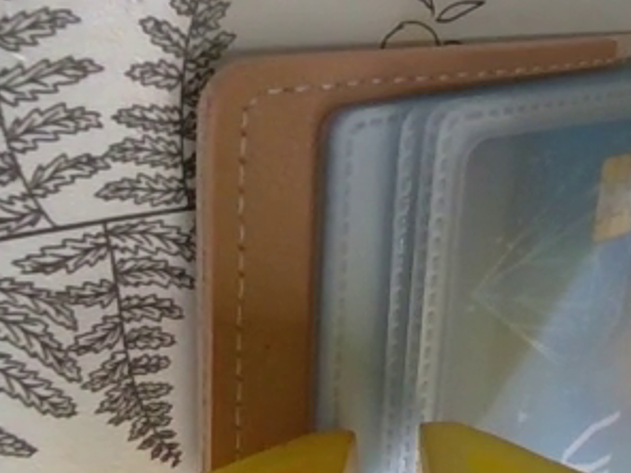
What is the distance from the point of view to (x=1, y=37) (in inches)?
2.67

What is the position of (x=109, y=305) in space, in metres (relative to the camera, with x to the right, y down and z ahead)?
(-0.020, 0.006, 0.082)

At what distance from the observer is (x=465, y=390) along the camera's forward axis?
0.325 ft

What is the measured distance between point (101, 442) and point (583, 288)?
0.060 metres

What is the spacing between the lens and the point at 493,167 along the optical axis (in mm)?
89

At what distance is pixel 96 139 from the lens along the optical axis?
7.5cm

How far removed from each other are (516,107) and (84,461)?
0.058 meters

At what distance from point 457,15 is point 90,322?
0.170 feet

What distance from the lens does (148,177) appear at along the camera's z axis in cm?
7.9

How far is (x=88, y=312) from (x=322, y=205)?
24mm

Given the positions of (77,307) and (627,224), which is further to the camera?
(627,224)

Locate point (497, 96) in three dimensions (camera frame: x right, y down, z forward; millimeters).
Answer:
(20, -15, 88)

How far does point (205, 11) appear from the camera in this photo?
0.077 metres

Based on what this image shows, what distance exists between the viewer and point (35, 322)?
0.078 m

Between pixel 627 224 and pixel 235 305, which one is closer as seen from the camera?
pixel 235 305

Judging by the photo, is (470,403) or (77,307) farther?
(470,403)

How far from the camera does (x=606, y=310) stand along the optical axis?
109 mm

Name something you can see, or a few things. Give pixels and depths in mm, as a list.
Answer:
- card holder (263,290): 85 mm
